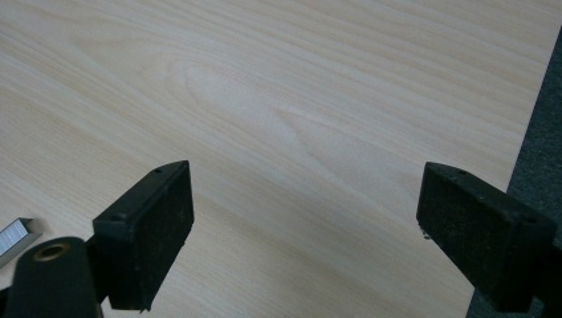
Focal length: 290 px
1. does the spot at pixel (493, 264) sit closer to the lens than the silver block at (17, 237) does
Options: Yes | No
Yes
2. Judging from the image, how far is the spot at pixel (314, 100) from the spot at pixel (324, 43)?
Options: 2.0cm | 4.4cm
4.4cm
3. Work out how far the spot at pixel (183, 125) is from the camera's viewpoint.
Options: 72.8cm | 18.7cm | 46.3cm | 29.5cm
18.7cm
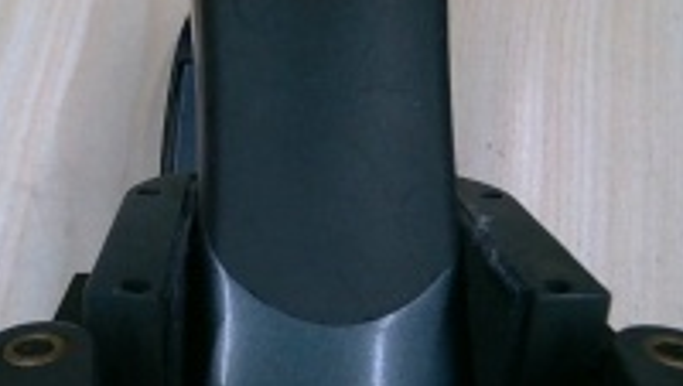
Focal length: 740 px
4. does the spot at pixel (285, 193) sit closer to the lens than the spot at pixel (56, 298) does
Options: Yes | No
Yes
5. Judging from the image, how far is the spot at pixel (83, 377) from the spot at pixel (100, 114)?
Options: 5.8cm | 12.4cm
12.4cm
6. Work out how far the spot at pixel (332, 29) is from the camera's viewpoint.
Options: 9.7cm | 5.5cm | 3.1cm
9.7cm
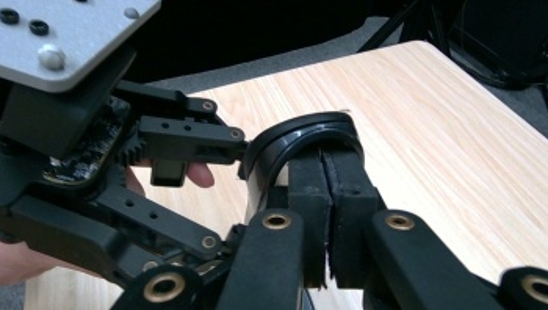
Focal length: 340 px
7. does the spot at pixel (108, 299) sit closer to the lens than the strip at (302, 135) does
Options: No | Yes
No
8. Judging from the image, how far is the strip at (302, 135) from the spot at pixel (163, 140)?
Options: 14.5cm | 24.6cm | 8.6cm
8.6cm
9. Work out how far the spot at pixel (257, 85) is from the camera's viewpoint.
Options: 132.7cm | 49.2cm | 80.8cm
49.2cm
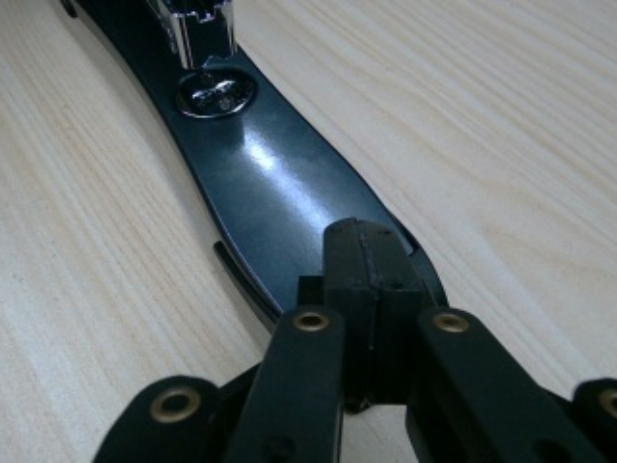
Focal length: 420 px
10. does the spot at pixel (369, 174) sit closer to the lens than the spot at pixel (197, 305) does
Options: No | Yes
No
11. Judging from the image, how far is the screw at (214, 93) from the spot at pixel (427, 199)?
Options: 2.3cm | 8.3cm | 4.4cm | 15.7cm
8.3cm
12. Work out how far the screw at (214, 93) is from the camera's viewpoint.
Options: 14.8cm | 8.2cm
14.8cm
